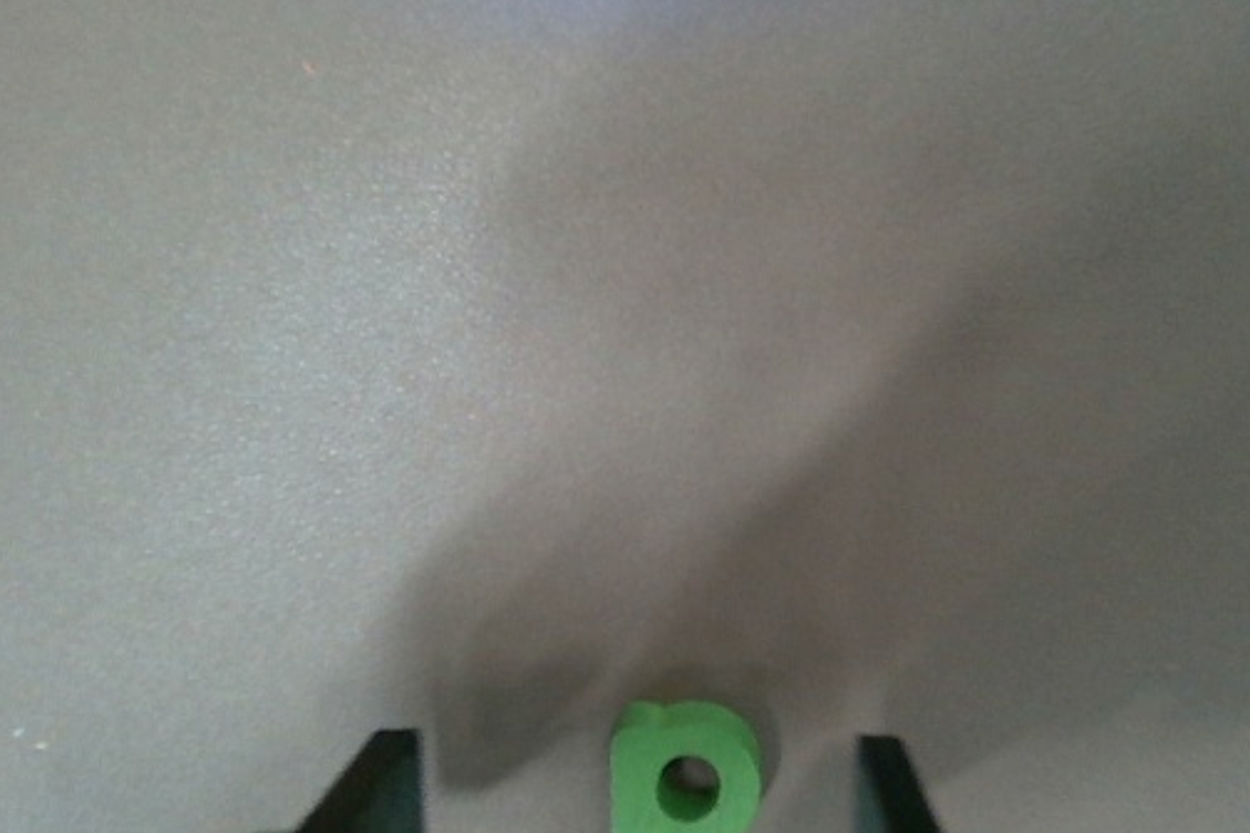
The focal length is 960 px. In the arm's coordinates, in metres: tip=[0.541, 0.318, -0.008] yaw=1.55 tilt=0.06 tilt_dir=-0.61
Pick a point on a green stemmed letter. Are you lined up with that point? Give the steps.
Green stemmed letter: pixel (683, 797)
Going straight down, the gripper lands at: (645, 774)
Offset right in the image ~ 0.007 m
Offset up in the image ~ -0.002 m
Image right, in the arm's axes = (cos(yaw), sin(yaw)) = (cos(1.55), sin(1.55)) = (0.021, 1.000)
Image up, in the arm's axes = (-sin(yaw), cos(yaw)) = (-1.000, 0.021)
Move = offset right * image right + offset up * image up = 0.007 * (0.021, 1.000) + (-0.002) * (-1.000, 0.021) = (0.002, 0.007) m
Target = tip + move = (0.541, 0.318) + (0.002, 0.007) = (0.543, 0.325) m
Length of the move = sqrt(0.002**2 + 0.007**2) = 0.007 m
Lined up (within 0.02 m)? 0.007 < 0.02, so yes
